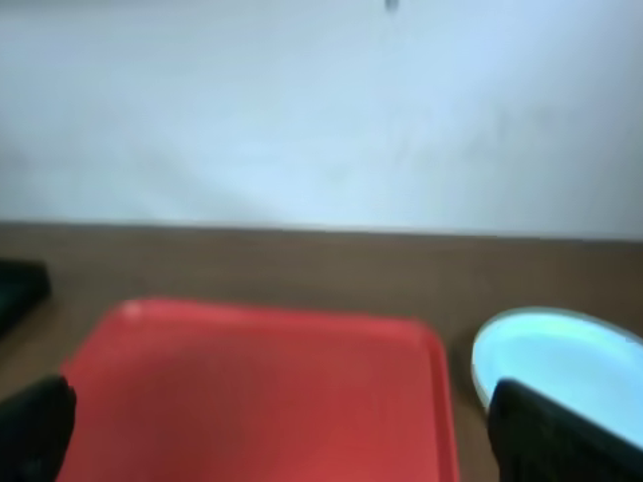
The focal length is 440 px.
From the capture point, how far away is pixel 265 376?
1.526 feet

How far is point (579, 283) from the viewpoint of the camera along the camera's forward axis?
1.942 ft

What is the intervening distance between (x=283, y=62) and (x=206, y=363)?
1.345 feet

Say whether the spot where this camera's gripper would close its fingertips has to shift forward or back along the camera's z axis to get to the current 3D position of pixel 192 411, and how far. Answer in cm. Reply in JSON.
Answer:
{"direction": "forward", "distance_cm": 33.2}

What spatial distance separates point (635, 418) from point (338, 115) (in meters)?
0.476

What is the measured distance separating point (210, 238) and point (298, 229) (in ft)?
0.481

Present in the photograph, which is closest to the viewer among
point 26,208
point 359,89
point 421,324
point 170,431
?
point 170,431

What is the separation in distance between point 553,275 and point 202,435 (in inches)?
19.17

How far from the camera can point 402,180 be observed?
669 millimetres

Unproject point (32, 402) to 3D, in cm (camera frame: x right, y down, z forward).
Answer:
(-5.4, 3.0, 7.5)

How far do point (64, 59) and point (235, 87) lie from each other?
273mm

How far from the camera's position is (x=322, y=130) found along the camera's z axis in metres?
0.643

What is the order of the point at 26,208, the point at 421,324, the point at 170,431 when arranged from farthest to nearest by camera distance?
1. the point at 26,208
2. the point at 421,324
3. the point at 170,431

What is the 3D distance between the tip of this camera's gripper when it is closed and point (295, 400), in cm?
36.7

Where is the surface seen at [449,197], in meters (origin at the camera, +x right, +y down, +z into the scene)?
(0.191, -0.066, 0.676)

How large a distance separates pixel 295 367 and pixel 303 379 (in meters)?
0.019

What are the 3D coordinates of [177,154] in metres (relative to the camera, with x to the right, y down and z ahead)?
(-0.236, -0.141, 0.691)

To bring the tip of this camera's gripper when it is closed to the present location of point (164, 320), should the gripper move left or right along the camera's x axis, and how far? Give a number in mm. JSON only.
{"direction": "left", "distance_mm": 193}

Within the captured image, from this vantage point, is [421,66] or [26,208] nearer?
[421,66]

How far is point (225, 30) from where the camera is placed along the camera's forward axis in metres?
0.582

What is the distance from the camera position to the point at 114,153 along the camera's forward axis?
2.303 feet

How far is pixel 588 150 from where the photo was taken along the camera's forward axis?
615 millimetres

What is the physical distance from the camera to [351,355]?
19.36 inches

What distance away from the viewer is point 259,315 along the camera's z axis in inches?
21.05

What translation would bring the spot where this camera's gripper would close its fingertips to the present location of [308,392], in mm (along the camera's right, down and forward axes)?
(-4, 121, 352)

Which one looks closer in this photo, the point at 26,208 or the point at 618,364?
the point at 618,364

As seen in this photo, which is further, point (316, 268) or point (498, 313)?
point (316, 268)
